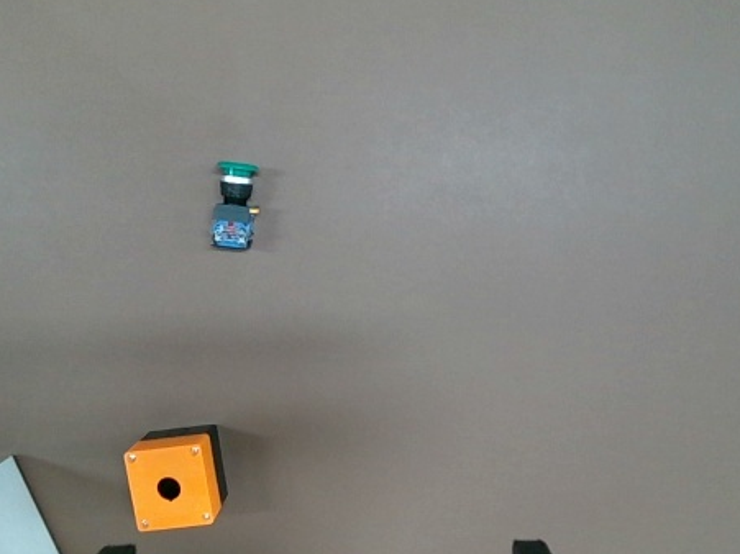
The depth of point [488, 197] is 610 mm.
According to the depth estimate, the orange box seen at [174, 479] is 567 mm from the camera.
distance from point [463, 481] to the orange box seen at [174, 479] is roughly 282 mm
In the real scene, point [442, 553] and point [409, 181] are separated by 380 mm, point to point.
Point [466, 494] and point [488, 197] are 298 mm apart.
